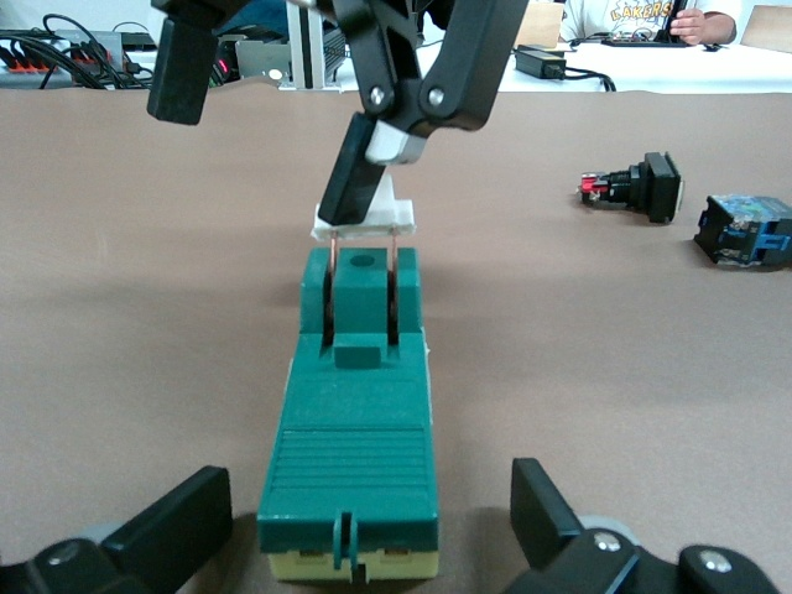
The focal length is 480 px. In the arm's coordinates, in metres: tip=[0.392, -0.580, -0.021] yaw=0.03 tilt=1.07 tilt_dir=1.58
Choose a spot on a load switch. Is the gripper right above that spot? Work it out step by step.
Load switch: at (353, 433)
Going straight down, the gripper lands at: (369, 483)
Error right in the picture ≈ -0.003 m
Error up in the picture ≈ -0.012 m (as if seen from straight overhead; perspective puts the point's pixel above the landing spot)
Picture right, in the arm's axes = (cos(yaw), sin(yaw)) = (cos(0.03), sin(0.03)) = (1.000, 0.030)
Picture up, in the arm's axes = (-sin(yaw), cos(yaw)) = (-0.030, 1.000)
Move = error right × picture right + error up × picture up = -0.003 × (1.000, 0.030) + (-0.012) × (-0.030, 1.000) = (-0.003, -0.012) m
Goal = tip + move = (0.392, -0.580) + (-0.003, -0.012) = (0.389, -0.592) m
Length of the move = √((-0.003)² + (-0.012)²) = 0.012 m
Lined up (within 0.02 m)? 0.012 < 0.02, so yes
